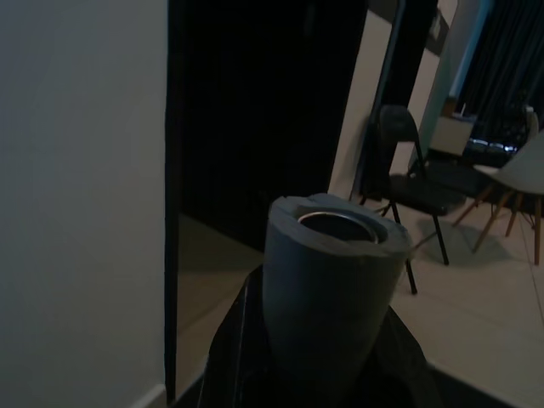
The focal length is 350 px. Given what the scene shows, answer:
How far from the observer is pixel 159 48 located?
1.499 ft

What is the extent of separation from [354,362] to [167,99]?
1.632 feet

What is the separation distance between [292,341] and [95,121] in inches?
17.17

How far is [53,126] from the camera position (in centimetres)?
37.8

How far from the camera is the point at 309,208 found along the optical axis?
7.8 cm

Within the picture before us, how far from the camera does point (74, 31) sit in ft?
1.180

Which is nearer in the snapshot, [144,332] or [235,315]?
[235,315]

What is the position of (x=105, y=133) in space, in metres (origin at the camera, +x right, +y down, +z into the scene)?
(-0.214, -0.088, 0.436)

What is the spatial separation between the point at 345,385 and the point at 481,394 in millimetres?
1129

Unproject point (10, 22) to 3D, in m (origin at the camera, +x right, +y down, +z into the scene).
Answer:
(-0.240, -0.165, 0.312)

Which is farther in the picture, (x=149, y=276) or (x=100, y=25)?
(x=149, y=276)

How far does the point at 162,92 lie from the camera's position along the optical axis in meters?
0.487

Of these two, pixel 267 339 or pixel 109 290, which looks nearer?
pixel 267 339

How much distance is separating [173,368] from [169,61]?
651 millimetres

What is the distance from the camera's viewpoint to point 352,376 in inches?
2.66

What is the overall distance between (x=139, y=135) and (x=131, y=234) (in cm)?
15.6

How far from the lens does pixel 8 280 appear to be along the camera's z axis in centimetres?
39.6

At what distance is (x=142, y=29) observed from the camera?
0.427 meters

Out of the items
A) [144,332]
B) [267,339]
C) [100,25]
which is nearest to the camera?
[267,339]

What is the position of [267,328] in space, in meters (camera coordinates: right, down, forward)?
(-0.001, 0.023, 0.062)

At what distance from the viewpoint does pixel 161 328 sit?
0.684 meters

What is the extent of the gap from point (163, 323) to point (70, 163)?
40.2 centimetres

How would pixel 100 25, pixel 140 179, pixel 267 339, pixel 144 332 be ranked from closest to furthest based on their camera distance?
pixel 267 339 → pixel 100 25 → pixel 140 179 → pixel 144 332
